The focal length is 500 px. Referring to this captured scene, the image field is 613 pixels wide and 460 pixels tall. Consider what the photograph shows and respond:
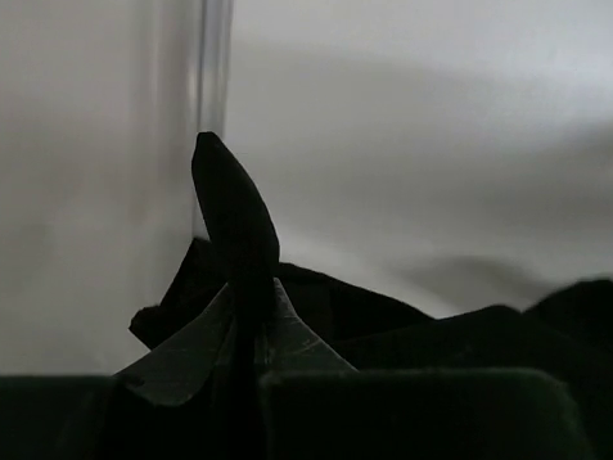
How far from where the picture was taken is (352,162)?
34.1 cm

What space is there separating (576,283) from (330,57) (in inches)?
8.57

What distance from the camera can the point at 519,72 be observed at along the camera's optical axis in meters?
0.32

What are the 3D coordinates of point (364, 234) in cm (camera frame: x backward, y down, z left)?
(-34.8, 0.3, -3.9)

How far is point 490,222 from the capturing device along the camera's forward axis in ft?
1.11

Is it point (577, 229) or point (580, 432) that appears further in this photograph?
point (577, 229)

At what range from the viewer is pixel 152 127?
31.5 centimetres

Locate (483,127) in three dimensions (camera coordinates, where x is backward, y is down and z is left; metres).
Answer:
(-0.330, -0.066, -0.113)

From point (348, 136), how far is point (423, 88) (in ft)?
0.18

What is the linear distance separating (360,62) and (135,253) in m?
0.19

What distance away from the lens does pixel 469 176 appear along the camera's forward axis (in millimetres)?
335

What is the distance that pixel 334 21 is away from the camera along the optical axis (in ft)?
1.08

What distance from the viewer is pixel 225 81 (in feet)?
1.13

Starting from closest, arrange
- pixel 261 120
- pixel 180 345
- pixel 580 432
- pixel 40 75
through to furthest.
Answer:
pixel 580 432
pixel 180 345
pixel 40 75
pixel 261 120

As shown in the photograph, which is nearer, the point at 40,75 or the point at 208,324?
the point at 208,324

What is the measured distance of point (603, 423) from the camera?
330 millimetres

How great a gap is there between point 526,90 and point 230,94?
0.19m

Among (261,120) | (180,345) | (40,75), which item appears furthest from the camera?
(261,120)

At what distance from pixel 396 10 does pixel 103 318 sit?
274mm

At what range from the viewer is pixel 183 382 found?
0.07 m

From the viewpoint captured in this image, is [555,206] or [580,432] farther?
[555,206]

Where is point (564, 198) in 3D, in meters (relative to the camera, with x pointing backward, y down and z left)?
(-0.332, -0.020, -0.164)

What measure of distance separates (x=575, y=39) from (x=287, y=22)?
0.18 meters
